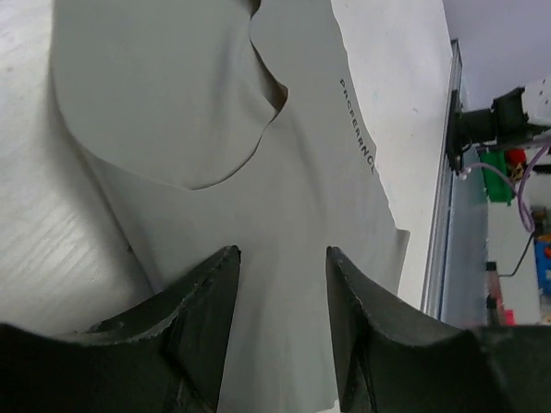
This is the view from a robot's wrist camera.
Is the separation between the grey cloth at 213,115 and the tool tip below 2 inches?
no
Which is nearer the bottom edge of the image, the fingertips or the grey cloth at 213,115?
the fingertips
